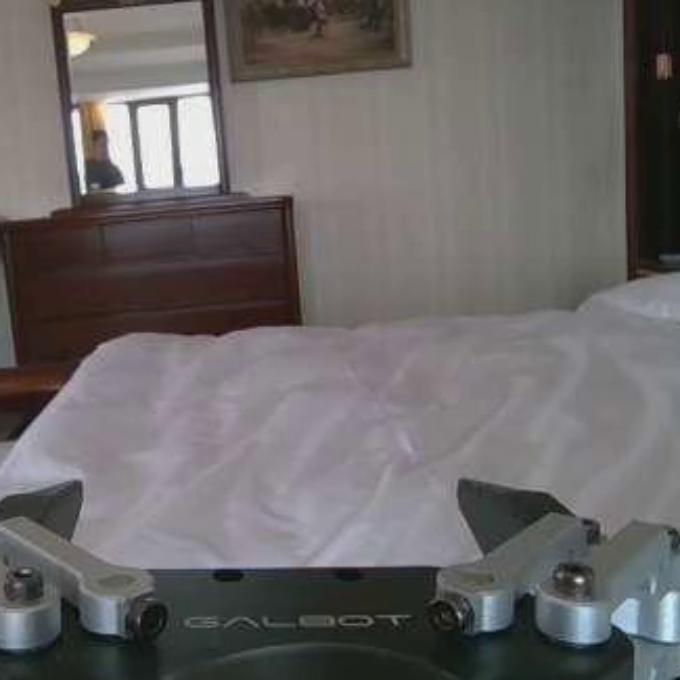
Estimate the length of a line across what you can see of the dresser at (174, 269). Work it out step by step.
Actual size ≈ 113.7 cm
Edges: (9, 292), (293, 253)
Apparent size = √((293 − 9)² + (292 − 253)²) = 287 px
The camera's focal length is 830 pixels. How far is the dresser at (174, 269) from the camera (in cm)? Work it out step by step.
Distance from the camera = focal length × actual size / apparent size = 830 × 113.7 / 287 = 328.8 cm
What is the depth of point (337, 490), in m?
0.835
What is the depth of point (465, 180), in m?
3.730
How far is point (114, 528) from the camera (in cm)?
78.4
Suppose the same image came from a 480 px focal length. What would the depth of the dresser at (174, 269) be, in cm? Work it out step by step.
Distance from the camera = focal length × actual size / apparent size = 480 × 113.7 / 287 = 190.2 cm
